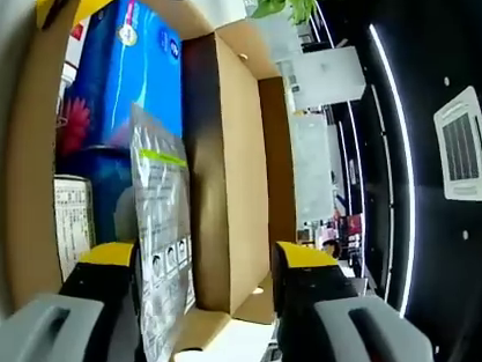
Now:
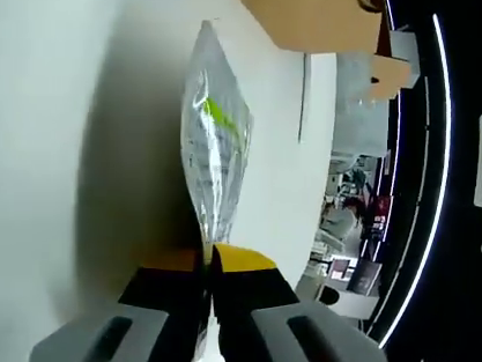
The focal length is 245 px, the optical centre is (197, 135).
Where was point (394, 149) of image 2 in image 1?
[356, 159]
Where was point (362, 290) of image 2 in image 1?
hidden
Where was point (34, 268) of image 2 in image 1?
out of view
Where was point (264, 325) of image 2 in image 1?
on the gripper
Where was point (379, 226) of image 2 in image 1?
[355, 244]
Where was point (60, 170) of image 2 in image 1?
out of view
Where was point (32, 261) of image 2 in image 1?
out of view
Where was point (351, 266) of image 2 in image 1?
hidden
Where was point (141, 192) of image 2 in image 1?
out of view
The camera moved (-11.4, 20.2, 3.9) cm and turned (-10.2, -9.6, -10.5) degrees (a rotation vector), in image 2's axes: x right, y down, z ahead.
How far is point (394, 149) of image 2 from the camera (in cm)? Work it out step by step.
Match in image 1: (356, 159)
Lens distortion: too large to triangulate
Estimated depth ≈ 412.7 cm
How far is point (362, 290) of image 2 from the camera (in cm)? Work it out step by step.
Match in image 1: hidden, so can't triangulate
Estimated depth ≈ 223.4 cm
